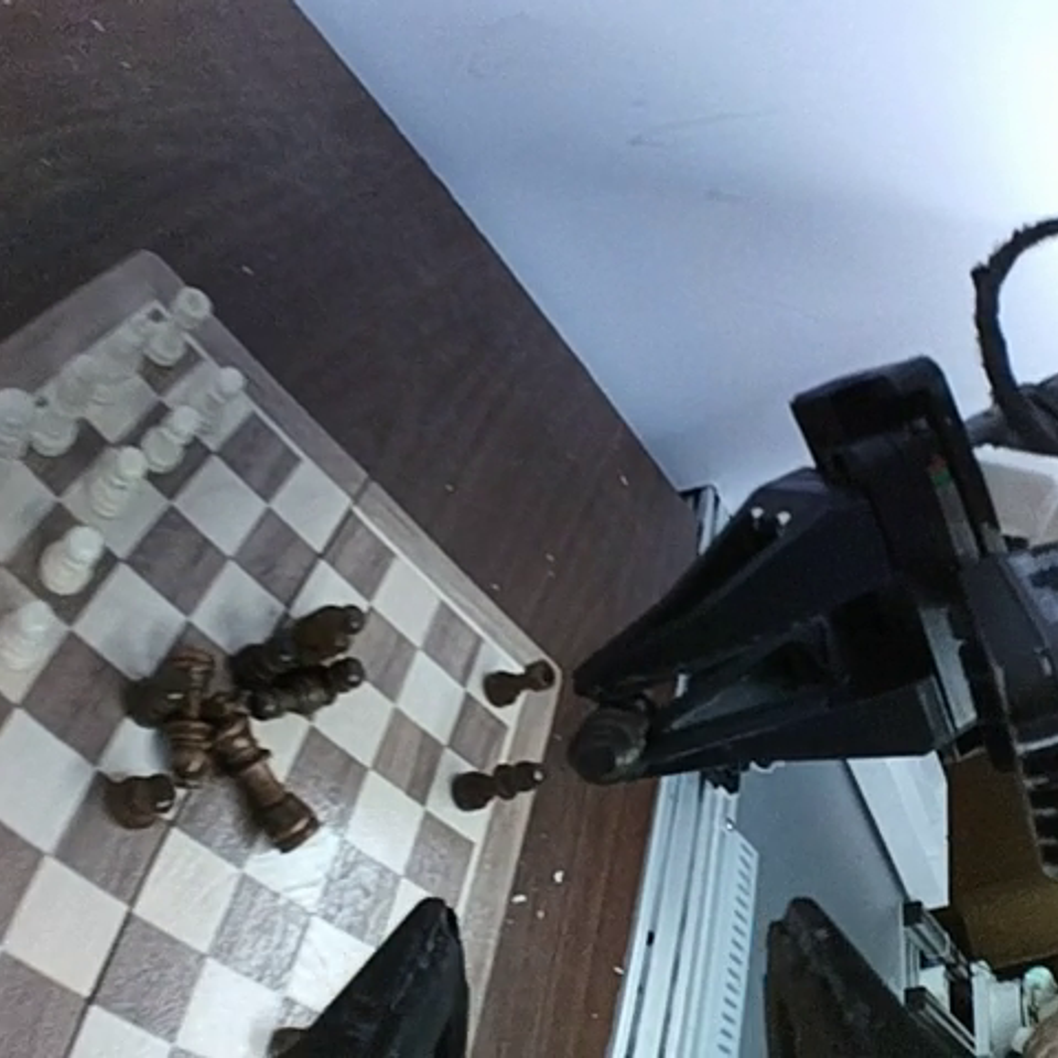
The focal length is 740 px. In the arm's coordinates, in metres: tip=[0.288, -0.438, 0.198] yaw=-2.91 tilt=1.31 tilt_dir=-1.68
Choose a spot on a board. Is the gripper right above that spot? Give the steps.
Board: at (49, 931)
Going straight down, the gripper lands at: (181, 956)
Error right in the picture ≈ -0.041 m
Error up in the picture ≈ -0.007 m (as if seen from straight overhead; perspective puts the point's pixel above the landing spot)
Picture right, in the arm's axes = (cos(yaw), sin(yaw)) = (cos(-2.91), sin(-2.91)) = (-0.973, -0.230)
Picture up, in the arm's axes = (-sin(yaw), cos(yaw)) = (0.230, -0.973)
Move = error right × picture right + error up × picture up = -0.041 × (-0.973, -0.230) + (-0.007) × (0.230, -0.973) = (0.038, 0.016) m
Target = tip + move = (0.288, -0.438) + (0.038, 0.016) = (0.326, -0.422) m
Length of the move = √(0.038² + 0.016²) = 0.041 m
Lined up (within 0.02 m)? 0.041 ≥ 0.02, so no
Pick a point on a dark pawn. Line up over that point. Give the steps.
Dark pawn: at (474, 787)
Going straight down, the gripper lands at: (181, 956)
Error right in the picture ≈ 0.100 m
Error up in the picture ≈ 0.094 m
Picture right, in the arm's axes = (cos(yaw), sin(yaw)) = (cos(-2.91), sin(-2.91)) = (-0.973, -0.230)
Picture up, in the arm's axes = (-sin(yaw), cos(yaw)) = (0.230, -0.973)
Move = error right × picture right + error up × picture up = 0.100 × (-0.973, -0.230) + 0.094 × (0.230, -0.973) = (-0.076, -0.114) m
Target = tip + move = (0.288, -0.438) + (-0.076, -0.114) = (0.212, -0.552) m
Length of the move = √((-0.076)² + (-0.114)²) = 0.137 m
Lined up before moving (within 0.02 m)? 0.137 ≥ 0.02, so no
